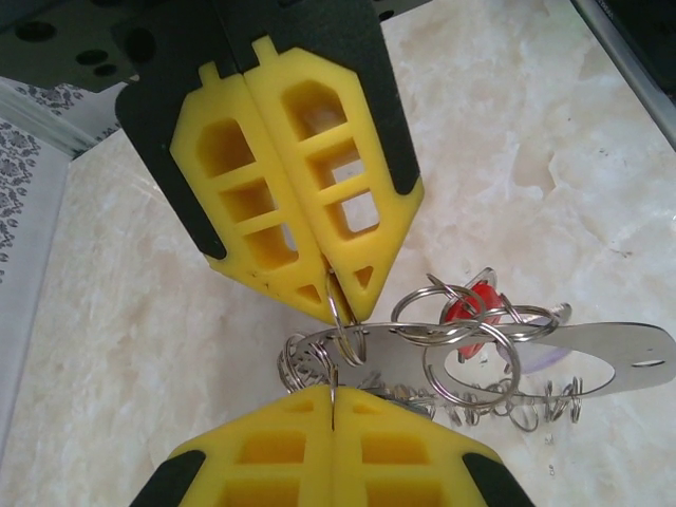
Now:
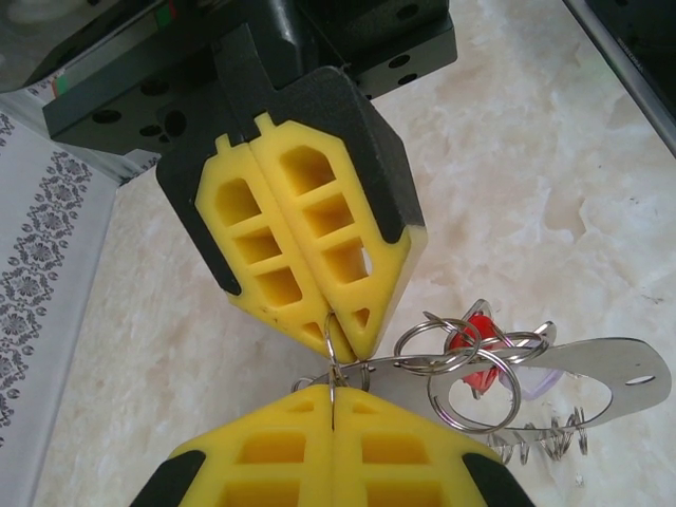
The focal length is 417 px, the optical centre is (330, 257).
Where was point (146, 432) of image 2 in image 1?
[109, 414]
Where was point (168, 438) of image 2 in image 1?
[133, 420]
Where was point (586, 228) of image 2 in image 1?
[555, 183]
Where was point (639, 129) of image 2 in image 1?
[609, 79]
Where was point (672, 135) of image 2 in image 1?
[641, 84]
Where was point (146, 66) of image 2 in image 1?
moved
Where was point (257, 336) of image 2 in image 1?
[221, 310]
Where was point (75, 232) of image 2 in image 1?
[25, 210]
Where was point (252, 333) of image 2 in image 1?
[216, 307]
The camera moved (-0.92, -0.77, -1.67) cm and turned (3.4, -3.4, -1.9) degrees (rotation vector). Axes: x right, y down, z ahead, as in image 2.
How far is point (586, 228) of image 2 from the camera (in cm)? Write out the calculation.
Same point in image 1: (555, 183)
Lens distortion: small
Without the rotation = (555, 183) rotated by (-3.4, 3.4, 1.9) degrees = (588, 214)
Shift in y = 214 - 228 = -14 px
Pixels from centre = 214 - 257 = -43 px
Depth = (focal length * move down - pixels from centre * move ahead) / shift = (417 * (-0.77) - (-43) * (-1.67)) / (-14) = (-321.09 - 71.81) / (-14) = -392.9 / (-14) = 28.1 cm
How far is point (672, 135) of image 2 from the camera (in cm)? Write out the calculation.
Same point in image 1: (641, 84)
Lens distortion: small
Without the rotation = (641, 84) rotated by (-3.4, 3.4, 1.9) degrees = (679, 116)
Shift in y = 116 - 135 = -19 px
Pixels from centre = 116 - 257 = -141 px
Depth = (focal length * move down - pixels from centre * move ahead) / shift = (417 * (-0.77) - (-141) * (-1.67)) / (-19) = (-321.09 - 235.47) / (-19) = -556.56 / (-19) = 29.3 cm
